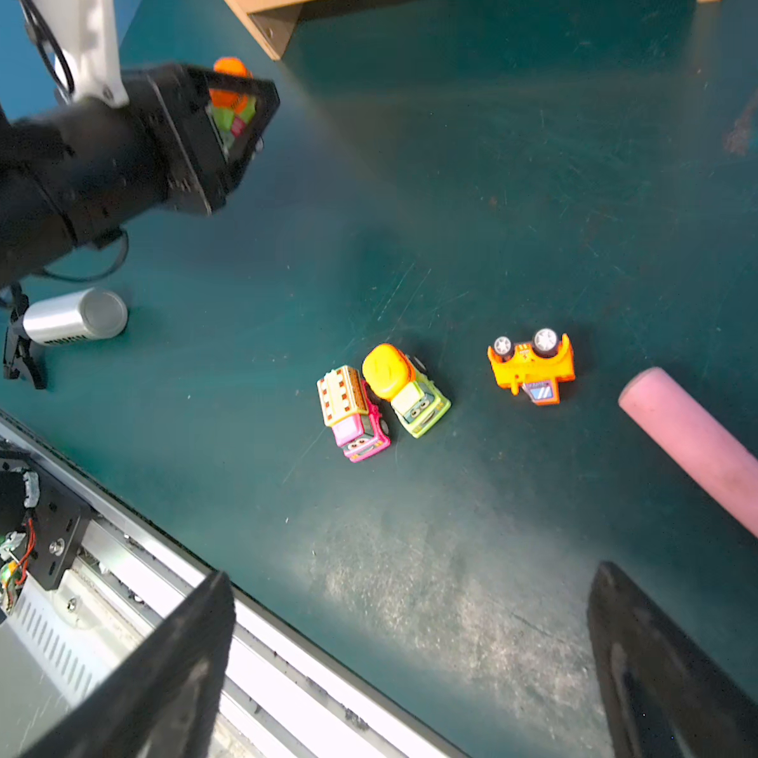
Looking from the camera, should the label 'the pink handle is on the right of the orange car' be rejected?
no
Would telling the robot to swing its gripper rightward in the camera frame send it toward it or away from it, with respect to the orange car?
toward it
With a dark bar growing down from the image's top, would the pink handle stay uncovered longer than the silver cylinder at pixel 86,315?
yes
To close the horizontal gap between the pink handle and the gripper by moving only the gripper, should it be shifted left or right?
right
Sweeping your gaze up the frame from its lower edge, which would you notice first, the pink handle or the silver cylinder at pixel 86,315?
the pink handle
